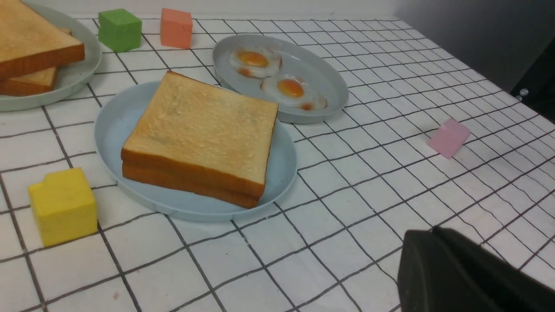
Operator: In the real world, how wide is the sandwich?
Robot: 12.0cm
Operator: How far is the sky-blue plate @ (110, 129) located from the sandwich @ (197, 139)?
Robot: 9.0cm
